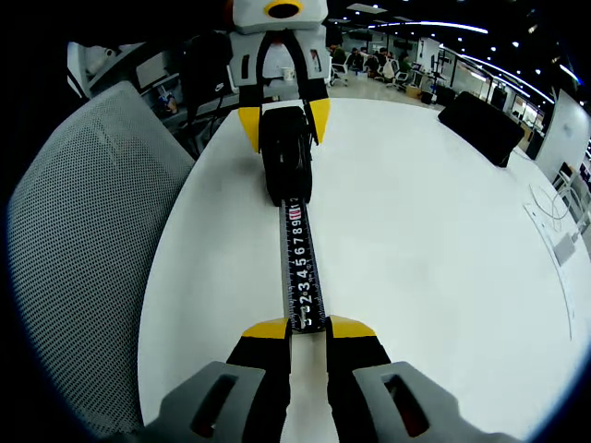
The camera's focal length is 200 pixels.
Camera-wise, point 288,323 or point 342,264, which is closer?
point 288,323
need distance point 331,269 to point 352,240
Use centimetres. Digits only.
3.5
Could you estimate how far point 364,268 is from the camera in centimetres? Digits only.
15.1
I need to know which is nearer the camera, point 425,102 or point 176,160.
point 176,160
